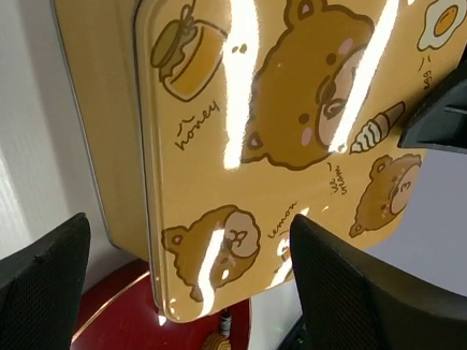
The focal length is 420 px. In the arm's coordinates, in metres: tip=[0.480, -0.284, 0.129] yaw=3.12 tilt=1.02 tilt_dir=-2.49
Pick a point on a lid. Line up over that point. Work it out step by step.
Lid: pixel (285, 73)
Where the gripper would land: (20, 167)
Gap right in the picture ≈ 0.060 m
Gap up in the picture ≈ 0.048 m
Picture right, in the arm's axes = (cos(yaw), sin(yaw)) = (cos(3.12), sin(3.12)) = (-1.000, 0.022)
Picture up, in the arm's axes = (-sin(yaw), cos(yaw)) = (-0.022, -1.000)
Move = gap right × picture right + gap up × picture up = 0.060 × (-1.000, 0.022) + 0.048 × (-0.022, -1.000) = (-0.061, -0.047) m
Target = tip + move = (0.480, -0.284) + (-0.061, -0.047) = (0.419, -0.331) m
Length of the move = √((-0.061)² + (-0.047)²) = 0.077 m
Lined up before the move (within 0.02 m)? 0.077 ≥ 0.02, so no
